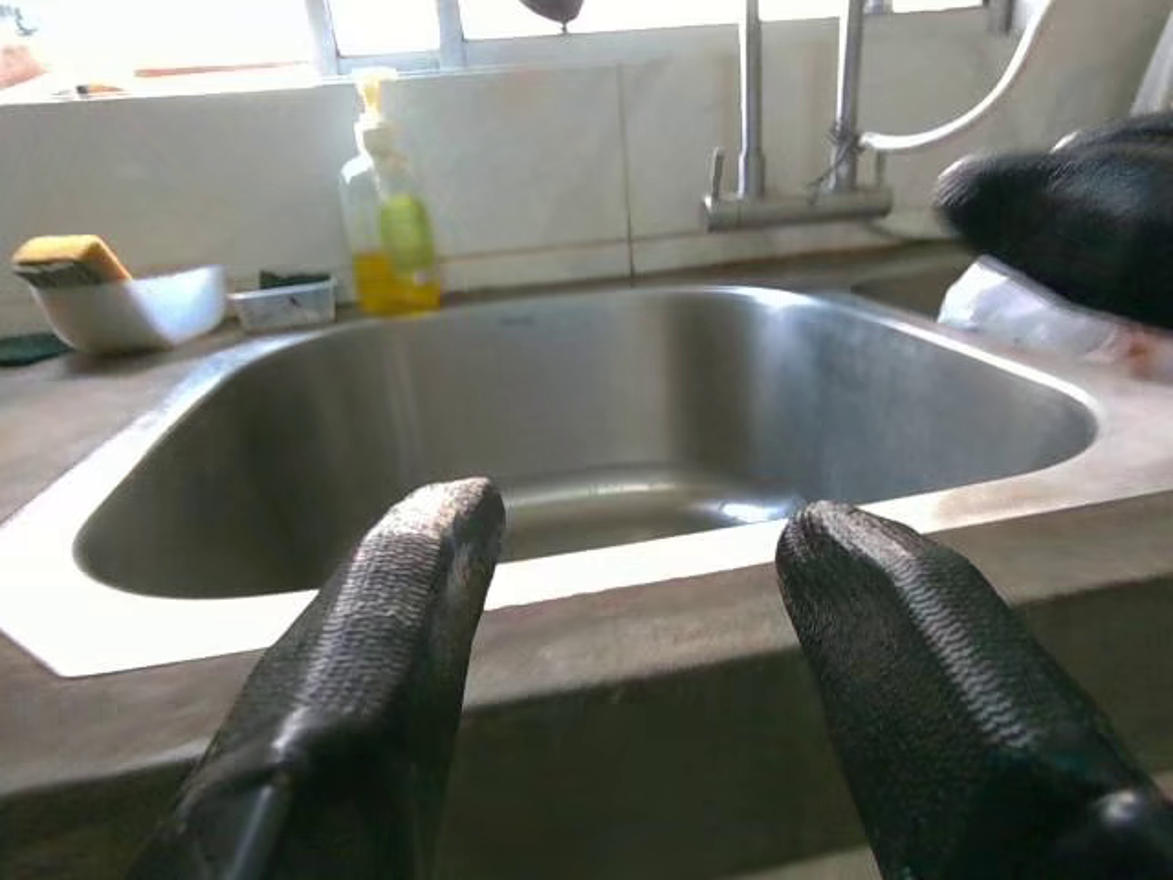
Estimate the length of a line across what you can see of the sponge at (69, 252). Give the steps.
Real size ≈ 3.4 cm
Opposite edges: (68, 235), (71, 284)
Size in the image = √((71 - 68)² + (284 - 235)²) = 49 px
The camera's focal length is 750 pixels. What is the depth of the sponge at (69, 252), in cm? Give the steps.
Depth = focal length × real size / size in the image = 750 × 3.4 / 49 = 52.0 cm
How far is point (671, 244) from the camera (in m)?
0.703
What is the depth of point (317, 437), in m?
0.563
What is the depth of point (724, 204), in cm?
58.8
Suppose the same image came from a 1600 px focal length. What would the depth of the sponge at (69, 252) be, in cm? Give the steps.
Depth = focal length × real size / size in the image = 1600 × 3.4 / 49 = 111.0 cm
